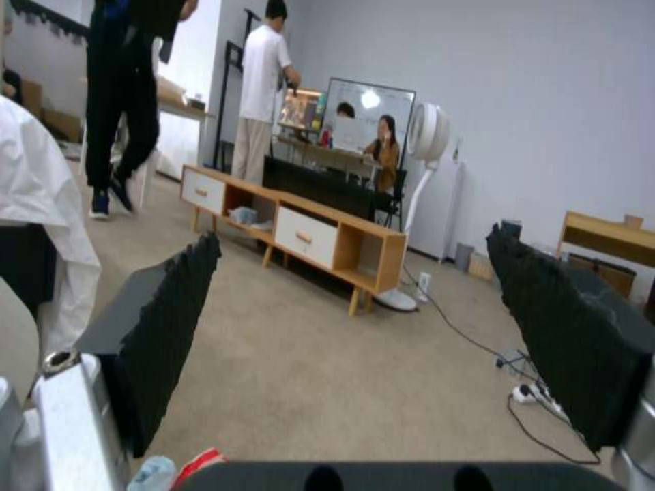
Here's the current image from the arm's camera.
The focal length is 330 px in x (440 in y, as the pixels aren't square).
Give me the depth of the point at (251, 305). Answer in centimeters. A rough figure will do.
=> It's 166 cm away.
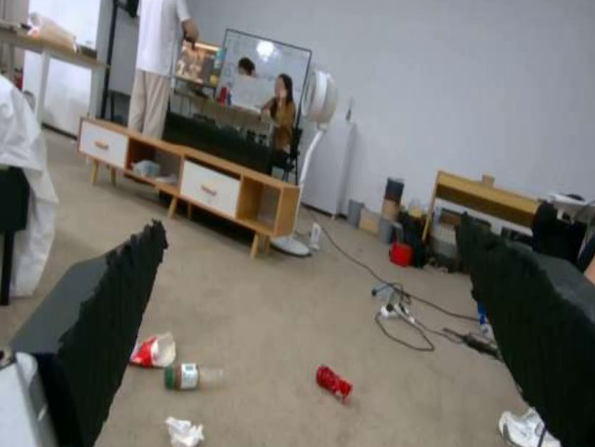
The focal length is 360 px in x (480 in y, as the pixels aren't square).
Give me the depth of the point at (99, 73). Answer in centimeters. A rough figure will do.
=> It's 430 cm away.
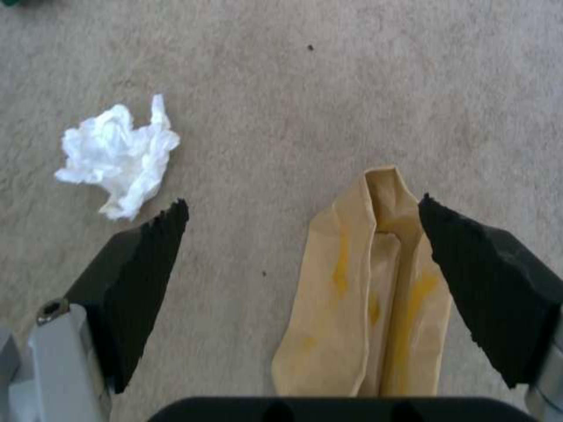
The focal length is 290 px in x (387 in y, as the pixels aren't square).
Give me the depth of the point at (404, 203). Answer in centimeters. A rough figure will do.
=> It's 24 cm away.
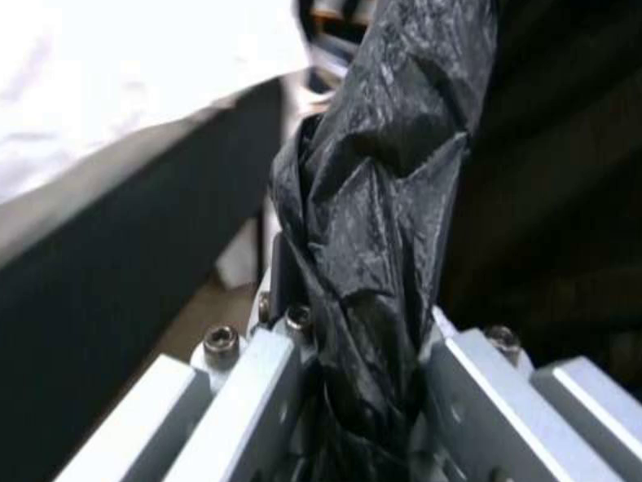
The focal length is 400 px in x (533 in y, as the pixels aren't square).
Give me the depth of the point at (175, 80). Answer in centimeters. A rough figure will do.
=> It's 39 cm away.
